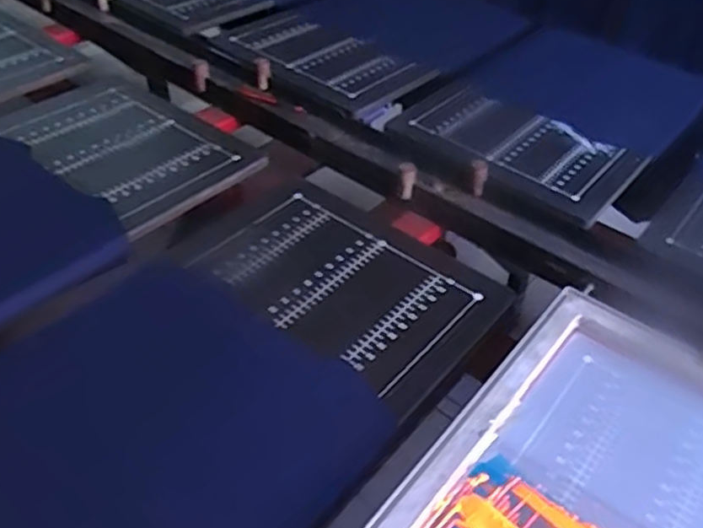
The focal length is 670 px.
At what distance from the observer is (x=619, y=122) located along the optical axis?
115.3cm

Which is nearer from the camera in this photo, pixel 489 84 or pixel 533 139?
pixel 533 139

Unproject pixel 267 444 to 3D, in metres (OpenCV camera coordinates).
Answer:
(-0.092, 0.204, 0.781)

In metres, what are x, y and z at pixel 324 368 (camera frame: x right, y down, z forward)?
(-0.030, 0.122, 0.799)

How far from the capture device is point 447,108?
117.1 cm

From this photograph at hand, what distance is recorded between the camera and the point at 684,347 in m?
0.741

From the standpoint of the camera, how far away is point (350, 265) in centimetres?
88.0

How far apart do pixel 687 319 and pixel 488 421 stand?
11.63 inches

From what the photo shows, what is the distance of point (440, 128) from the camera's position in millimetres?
1129

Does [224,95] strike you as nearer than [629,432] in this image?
No

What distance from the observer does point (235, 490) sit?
77.2cm

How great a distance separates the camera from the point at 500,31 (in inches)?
55.17

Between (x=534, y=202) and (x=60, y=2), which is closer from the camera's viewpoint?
(x=534, y=202)

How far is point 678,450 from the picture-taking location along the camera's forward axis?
663mm

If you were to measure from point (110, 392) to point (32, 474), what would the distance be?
105 mm

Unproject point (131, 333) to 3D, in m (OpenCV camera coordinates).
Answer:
(-0.234, 0.074, 0.764)

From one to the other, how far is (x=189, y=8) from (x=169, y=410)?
971 millimetres

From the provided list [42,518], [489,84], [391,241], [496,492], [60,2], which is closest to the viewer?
[496,492]

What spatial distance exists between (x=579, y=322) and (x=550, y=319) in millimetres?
39

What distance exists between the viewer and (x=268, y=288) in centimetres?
83.0

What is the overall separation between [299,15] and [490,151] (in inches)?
23.54

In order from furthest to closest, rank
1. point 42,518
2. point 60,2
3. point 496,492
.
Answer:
1. point 60,2
2. point 42,518
3. point 496,492

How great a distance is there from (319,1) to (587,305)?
989mm
